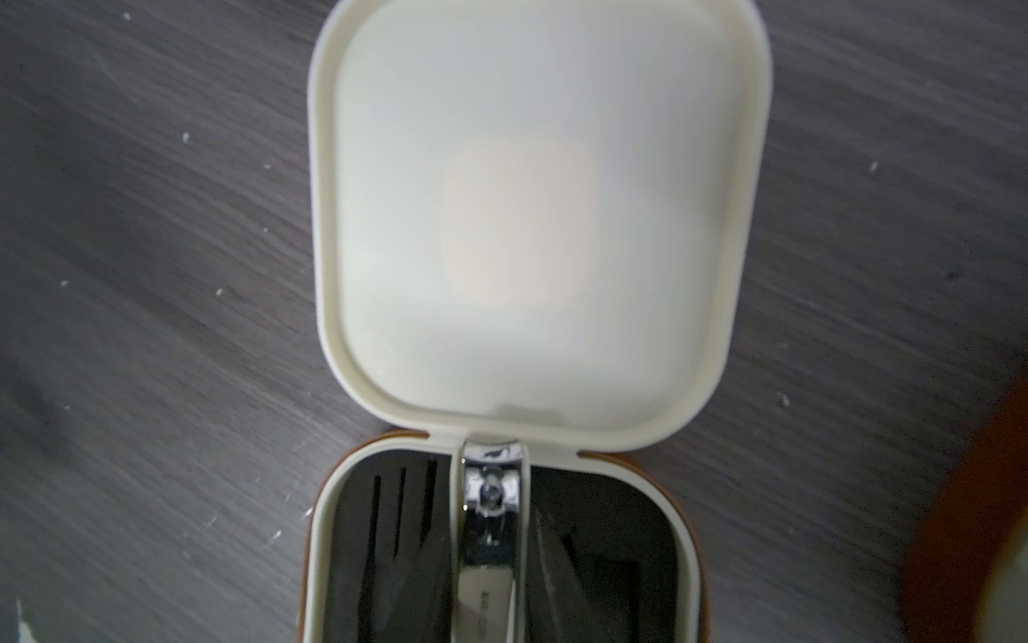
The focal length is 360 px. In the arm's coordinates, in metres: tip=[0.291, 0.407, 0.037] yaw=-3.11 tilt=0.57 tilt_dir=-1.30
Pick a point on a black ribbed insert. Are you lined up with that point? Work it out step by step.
Black ribbed insert: pixel (362, 556)
Going straight down, the gripper lands at: (504, 528)
Gap right in the image: about -0.048 m
Gap up in the image: about -0.017 m
Image right, in the arm's axes = (cos(yaw), sin(yaw)) = (cos(-3.11), sin(-3.11)) = (-1.000, -0.032)
Image up, in the arm's axes = (-sin(yaw), cos(yaw)) = (0.032, -1.000)
Move = gap right * image right + gap up * image up = -0.048 * (-1.000, -0.032) + (-0.017) * (0.032, -1.000) = (0.047, 0.019) m
Target = tip + move = (0.291, 0.407) + (0.047, 0.019) = (0.338, 0.426) m
Length of the move = sqrt(0.047^2 + 0.019^2) = 0.051 m
Lined up (within 0.02 m)? 0.051 >= 0.02, so no
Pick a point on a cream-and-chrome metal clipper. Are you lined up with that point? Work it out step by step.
Cream-and-chrome metal clipper: pixel (489, 501)
Going straight down, the gripper lands at: (504, 528)
Gap right in the image: about -0.001 m
Gap up in the image: about 0.013 m
Image right, in the arm's axes = (cos(yaw), sin(yaw)) = (cos(-3.11), sin(-3.11)) = (-1.000, -0.032)
Image up, in the arm's axes = (-sin(yaw), cos(yaw)) = (0.032, -1.000)
Move = gap right * image right + gap up * image up = -0.001 * (-1.000, -0.032) + 0.013 * (0.032, -1.000) = (0.001, -0.013) m
Target = tip + move = (0.291, 0.407) + (0.001, -0.013) = (0.292, 0.394) m
Length of the move = sqrt(0.001^2 + (-0.013)^2) = 0.013 m
Lined up (within 0.02 m)? 0.013 < 0.02, so yes
